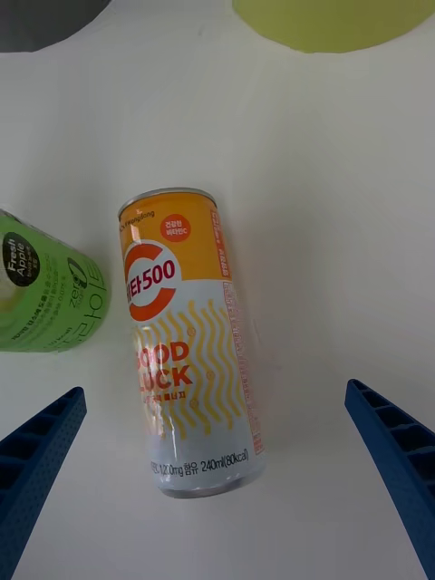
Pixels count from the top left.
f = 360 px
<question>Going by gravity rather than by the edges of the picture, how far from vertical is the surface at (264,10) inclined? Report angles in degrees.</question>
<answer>3</answer>
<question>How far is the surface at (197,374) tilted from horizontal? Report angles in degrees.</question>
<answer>18</answer>
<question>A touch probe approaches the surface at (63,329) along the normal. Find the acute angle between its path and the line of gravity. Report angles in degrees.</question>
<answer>89</answer>
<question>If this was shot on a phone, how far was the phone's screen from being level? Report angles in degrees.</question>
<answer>14</answer>
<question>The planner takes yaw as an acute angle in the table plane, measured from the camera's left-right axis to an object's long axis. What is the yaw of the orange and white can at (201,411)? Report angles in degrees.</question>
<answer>79</answer>
